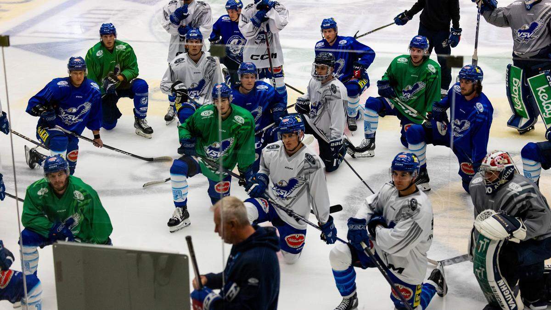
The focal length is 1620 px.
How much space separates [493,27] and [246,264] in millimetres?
12000

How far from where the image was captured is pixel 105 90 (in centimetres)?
1212

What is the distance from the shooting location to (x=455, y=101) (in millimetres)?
8742

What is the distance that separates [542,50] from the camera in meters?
11.6

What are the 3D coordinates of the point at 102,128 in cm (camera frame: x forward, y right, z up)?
(1127, -120, 19)

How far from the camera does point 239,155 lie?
26.7 feet

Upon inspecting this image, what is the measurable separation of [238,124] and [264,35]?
5113mm

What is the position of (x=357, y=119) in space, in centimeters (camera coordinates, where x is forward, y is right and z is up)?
(1173, 59, 26)

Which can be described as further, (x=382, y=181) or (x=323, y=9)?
(x=323, y=9)

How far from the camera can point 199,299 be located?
644 cm

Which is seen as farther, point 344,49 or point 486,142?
point 344,49

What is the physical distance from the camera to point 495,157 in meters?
7.80

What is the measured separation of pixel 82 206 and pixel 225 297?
5.38ft

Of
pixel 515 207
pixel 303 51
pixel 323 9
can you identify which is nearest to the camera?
pixel 515 207

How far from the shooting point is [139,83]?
12461 mm

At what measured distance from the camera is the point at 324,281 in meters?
8.16

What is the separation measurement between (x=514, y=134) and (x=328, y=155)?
135 cm

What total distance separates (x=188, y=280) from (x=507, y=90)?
3.33 m

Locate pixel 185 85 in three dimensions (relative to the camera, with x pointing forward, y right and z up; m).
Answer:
(11.66, -0.65, 0.50)

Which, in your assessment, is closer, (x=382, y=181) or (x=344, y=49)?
(x=382, y=181)

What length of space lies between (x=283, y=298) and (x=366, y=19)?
34.8ft

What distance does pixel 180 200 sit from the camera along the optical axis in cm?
925

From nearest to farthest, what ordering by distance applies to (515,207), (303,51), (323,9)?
(515,207) < (303,51) < (323,9)
